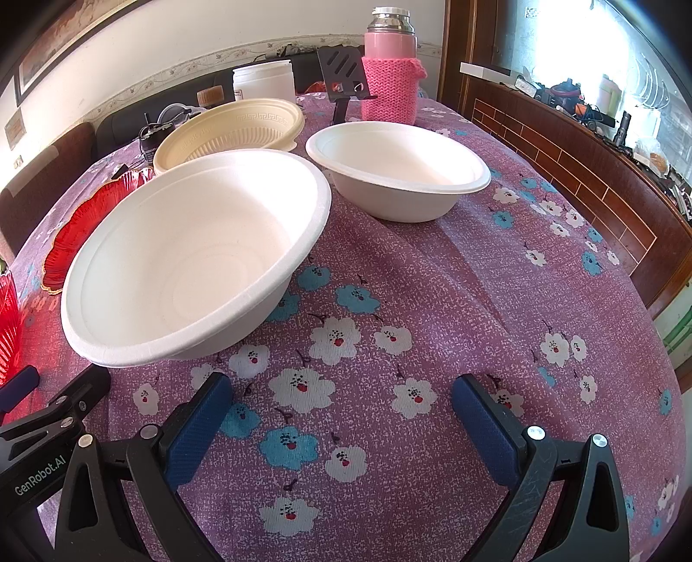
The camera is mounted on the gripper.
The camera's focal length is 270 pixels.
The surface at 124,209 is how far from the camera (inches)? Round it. 5 inches
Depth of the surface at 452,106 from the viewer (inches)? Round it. 43 inches
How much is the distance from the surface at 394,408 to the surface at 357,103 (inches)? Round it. 20 inches
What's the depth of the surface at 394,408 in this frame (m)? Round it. 0.11 metres
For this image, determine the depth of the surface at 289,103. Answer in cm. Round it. 20 centimetres
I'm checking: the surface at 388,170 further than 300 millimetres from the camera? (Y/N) N
